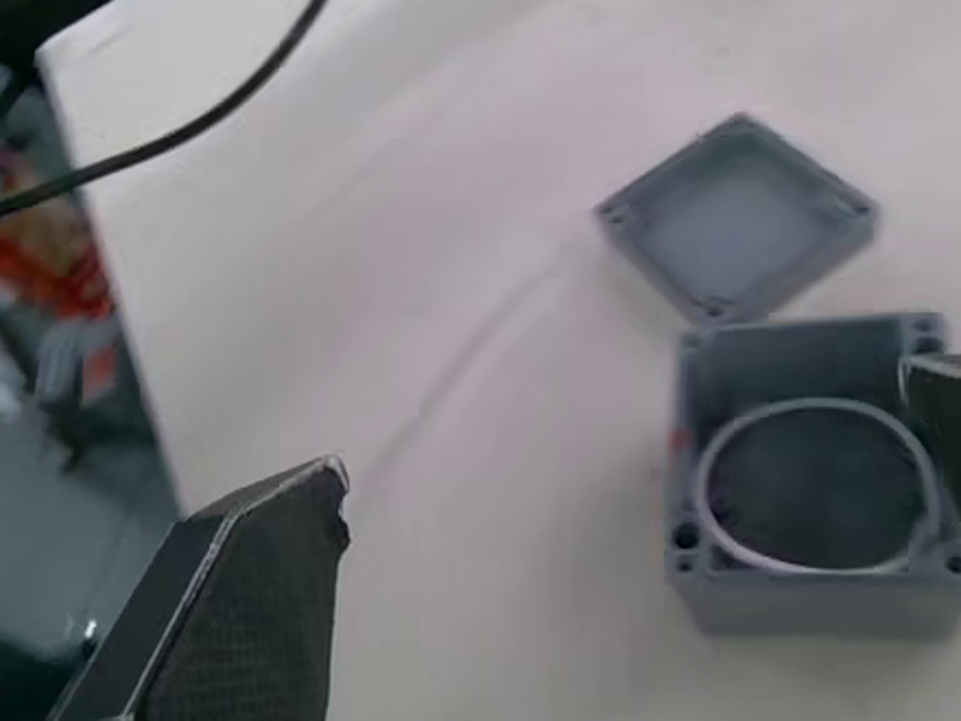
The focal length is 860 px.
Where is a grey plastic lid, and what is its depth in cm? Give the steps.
Location: (737, 223)
Edge pixels: (654, 280), (817, 166)
Apparent size = √((817 - 654)² + (280 - 166)²) = 199 px
True size ≈ 7.2 cm
Depth = focal length · true size / apparent size = 860 · 7.2 / 199 = 31.1 cm
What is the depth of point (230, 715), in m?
0.071
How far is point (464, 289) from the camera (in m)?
0.317
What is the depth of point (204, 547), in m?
0.075
